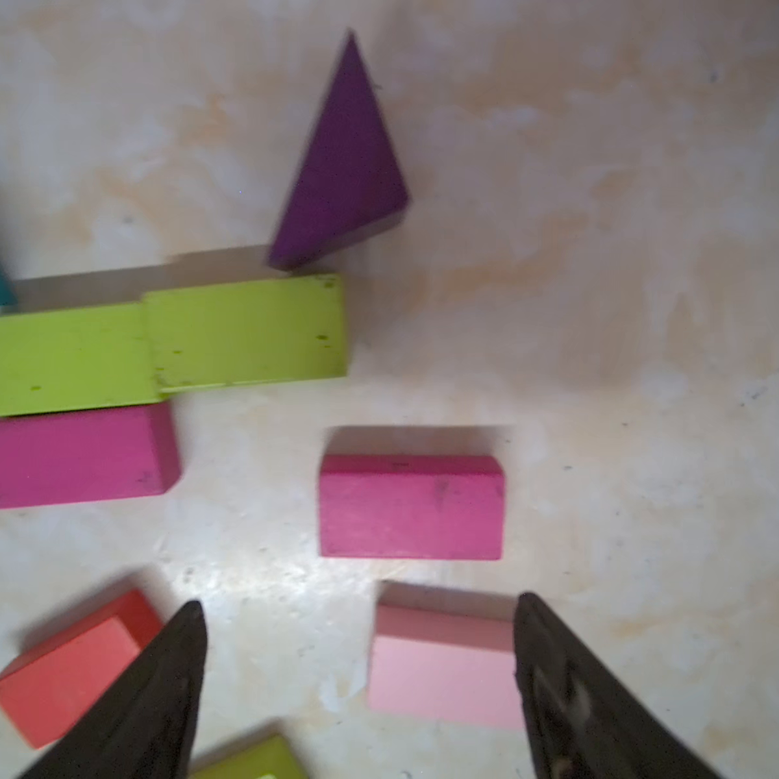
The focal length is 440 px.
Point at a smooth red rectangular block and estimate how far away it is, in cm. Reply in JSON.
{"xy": [49, 685], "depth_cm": 15.7}
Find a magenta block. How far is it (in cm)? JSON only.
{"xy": [400, 507], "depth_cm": 13.9}
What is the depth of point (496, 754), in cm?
17.2
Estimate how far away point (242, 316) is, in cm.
13.1
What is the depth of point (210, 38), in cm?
13.3
